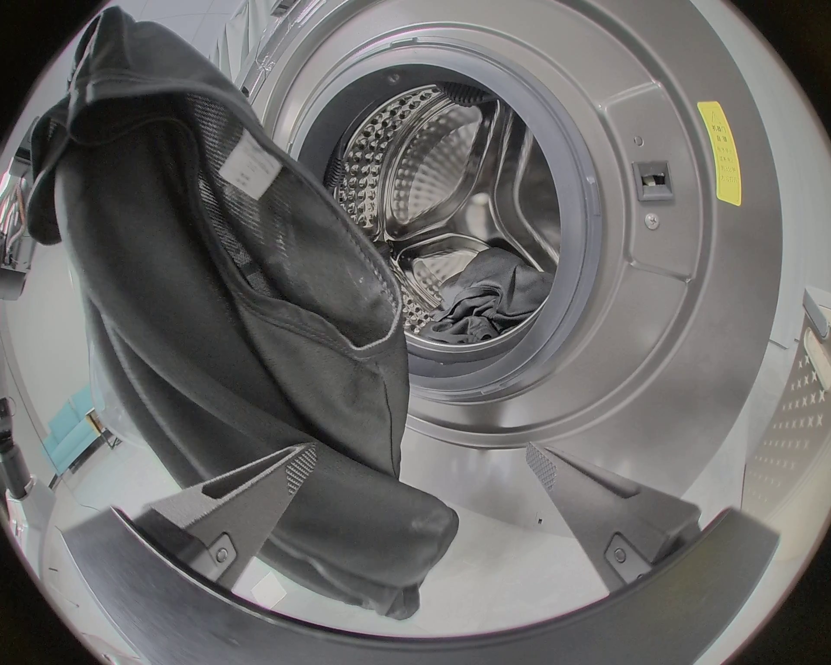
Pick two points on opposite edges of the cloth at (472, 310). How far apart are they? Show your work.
True size ≈ 16.2 cm
Edge pixels: (437, 341), (527, 265)
Apparent size = √((527 - 437)² + (341 - 265)²) = 118 px
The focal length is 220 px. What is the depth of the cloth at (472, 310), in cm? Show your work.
Depth = focal length × true size / apparent size = 220 × 16.2 / 118 = 30.2 cm
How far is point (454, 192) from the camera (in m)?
0.386
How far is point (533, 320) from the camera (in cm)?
20.7
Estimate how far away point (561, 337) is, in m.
0.135
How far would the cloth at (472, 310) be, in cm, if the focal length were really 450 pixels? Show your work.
Depth = focal length × true size / apparent size = 450 × 16.2 / 118 = 61.8 cm
